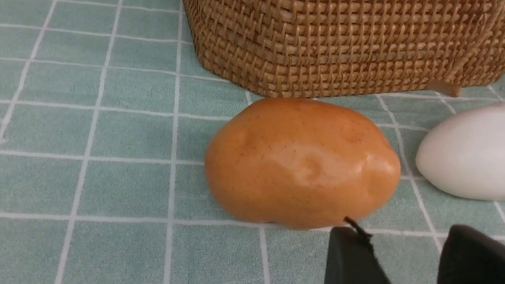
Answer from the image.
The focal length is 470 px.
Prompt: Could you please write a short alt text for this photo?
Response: A rounded orange-brown item rests on a tile-patterned surface in front of a woven basket, with dark gripper tips at the bottom edge.

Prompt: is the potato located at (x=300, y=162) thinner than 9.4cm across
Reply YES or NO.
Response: YES

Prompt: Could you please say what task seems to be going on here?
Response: The gripper seems to be getting ready to pick up one of the rounded items, perhaps to put it in the basket.

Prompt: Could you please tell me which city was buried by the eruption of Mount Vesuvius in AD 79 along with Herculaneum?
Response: Pompeii was buried by the eruption along with Herculaneum.

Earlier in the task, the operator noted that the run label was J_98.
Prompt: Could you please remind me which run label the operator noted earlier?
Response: The operator noted the run label J_98.

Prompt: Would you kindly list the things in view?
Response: Woven basket, rounded orange-brown item, smooth whitish item, dark gripper tips, green-grey grid-patterned surface

